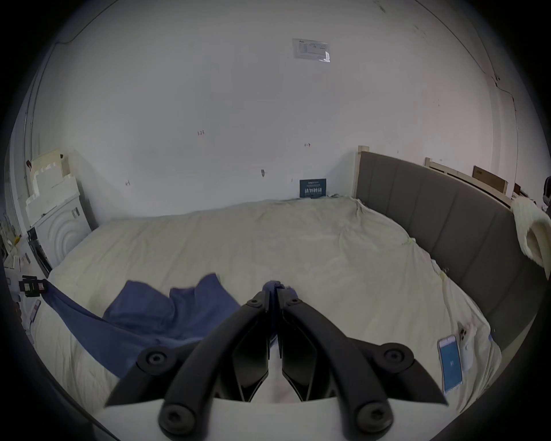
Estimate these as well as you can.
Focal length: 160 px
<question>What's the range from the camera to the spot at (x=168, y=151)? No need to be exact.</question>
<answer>About 798 mm</answer>
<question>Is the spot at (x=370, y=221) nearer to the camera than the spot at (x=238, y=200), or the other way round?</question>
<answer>The spot at (x=370, y=221)</answer>
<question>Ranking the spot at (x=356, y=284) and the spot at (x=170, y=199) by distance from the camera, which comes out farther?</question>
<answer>The spot at (x=170, y=199)</answer>
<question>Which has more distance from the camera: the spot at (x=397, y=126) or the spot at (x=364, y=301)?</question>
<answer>The spot at (x=397, y=126)</answer>
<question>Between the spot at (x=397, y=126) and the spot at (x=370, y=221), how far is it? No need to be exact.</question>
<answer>About 858 mm</answer>
